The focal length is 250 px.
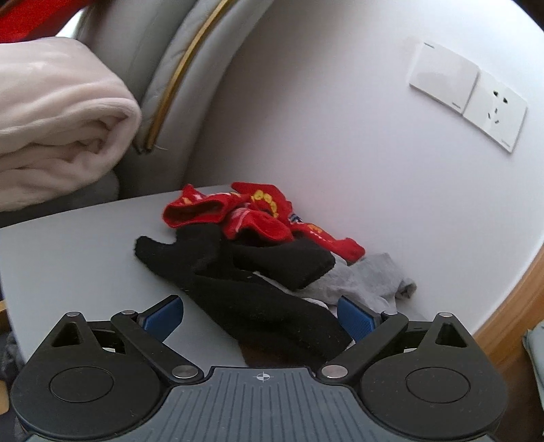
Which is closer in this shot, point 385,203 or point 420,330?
point 420,330

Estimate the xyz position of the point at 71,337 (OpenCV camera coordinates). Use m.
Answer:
(-0.070, 0.034, 0.069)

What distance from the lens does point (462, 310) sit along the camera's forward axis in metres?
0.250

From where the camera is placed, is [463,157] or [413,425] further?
[463,157]

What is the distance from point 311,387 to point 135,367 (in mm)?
45

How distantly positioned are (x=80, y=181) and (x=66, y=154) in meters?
0.039

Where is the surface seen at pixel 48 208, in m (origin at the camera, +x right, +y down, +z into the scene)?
(-0.270, -0.045, 0.233)

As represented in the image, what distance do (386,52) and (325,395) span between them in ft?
1.128

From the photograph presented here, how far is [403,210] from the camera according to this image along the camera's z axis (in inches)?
10.57

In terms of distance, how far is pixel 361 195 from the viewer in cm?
29.1

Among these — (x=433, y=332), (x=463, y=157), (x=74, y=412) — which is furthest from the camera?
(x=463, y=157)

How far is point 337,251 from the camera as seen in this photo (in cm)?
27.3

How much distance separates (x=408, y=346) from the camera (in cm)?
7.7

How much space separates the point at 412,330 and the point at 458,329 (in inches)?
0.74

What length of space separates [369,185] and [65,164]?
0.356 metres

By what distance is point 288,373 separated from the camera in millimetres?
59

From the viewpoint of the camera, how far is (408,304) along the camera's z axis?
0.290 metres

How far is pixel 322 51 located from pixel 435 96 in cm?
15.5

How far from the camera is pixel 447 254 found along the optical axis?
25.0 cm

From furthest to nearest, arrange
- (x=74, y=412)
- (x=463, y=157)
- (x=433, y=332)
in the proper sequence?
(x=463, y=157) > (x=433, y=332) > (x=74, y=412)

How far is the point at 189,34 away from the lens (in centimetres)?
25.8

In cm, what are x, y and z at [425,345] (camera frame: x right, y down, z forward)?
(5.0, 3.1, 6.5)

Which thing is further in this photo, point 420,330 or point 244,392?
point 420,330
